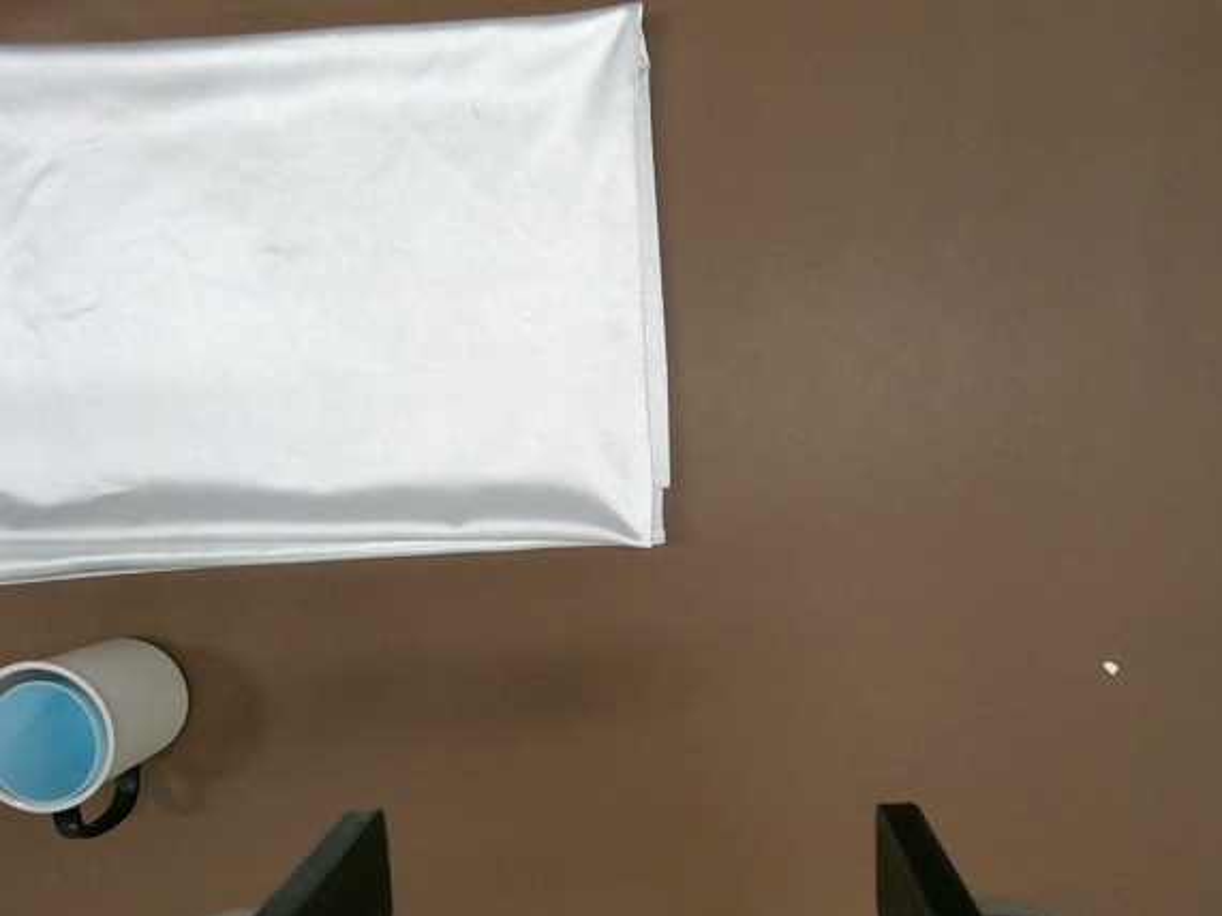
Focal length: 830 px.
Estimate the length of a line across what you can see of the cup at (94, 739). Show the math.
True span: about 12.9 cm
Endpoints: (94, 645), (94, 835)
Span in the image = 835 - 645 = 190 px
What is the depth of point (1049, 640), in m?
0.56
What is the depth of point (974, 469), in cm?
55.6
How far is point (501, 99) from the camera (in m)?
0.55
